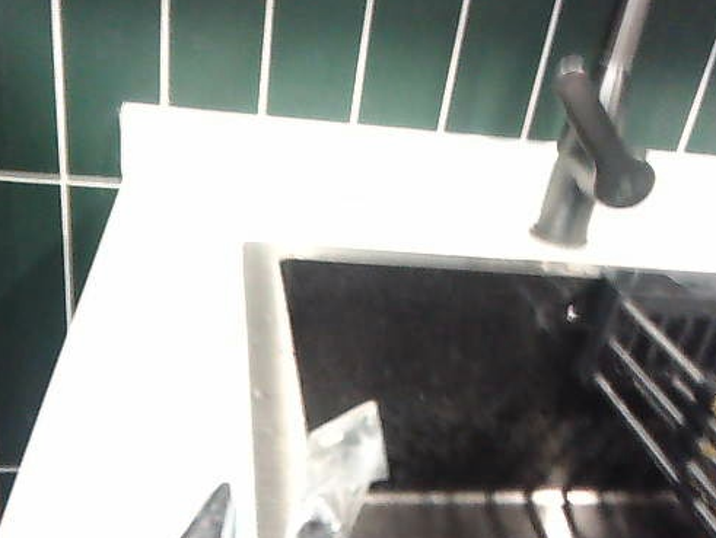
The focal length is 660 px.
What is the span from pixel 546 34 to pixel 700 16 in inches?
5.37

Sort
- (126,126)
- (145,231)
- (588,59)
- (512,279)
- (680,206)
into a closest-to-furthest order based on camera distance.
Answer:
(145,231) < (512,279) < (126,126) < (588,59) < (680,206)

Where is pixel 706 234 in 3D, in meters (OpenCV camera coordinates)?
(0.315, -0.032, 0.616)

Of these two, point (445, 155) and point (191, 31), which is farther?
point (445, 155)

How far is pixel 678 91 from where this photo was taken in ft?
1.942

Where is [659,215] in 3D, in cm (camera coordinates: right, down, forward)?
(28.3, -5.1, 63.5)

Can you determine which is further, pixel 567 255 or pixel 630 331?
pixel 567 255

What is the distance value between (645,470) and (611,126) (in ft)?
1.023

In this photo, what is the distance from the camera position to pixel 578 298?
1.611 ft

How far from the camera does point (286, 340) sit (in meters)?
0.352

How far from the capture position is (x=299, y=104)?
20.98 inches

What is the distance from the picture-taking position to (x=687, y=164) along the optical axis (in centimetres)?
61.8

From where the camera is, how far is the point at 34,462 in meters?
0.253

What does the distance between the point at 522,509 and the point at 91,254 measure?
1.374 ft

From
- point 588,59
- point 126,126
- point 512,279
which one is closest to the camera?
point 512,279

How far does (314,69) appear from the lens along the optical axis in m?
0.522

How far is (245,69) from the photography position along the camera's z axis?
51.2 cm

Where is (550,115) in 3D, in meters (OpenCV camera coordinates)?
(0.167, -0.133, 0.580)

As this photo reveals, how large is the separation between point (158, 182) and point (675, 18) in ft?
1.474

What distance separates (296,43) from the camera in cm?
51.1

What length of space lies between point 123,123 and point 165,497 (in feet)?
1.131

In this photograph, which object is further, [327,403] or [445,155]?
[445,155]

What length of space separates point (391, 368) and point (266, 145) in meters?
0.206
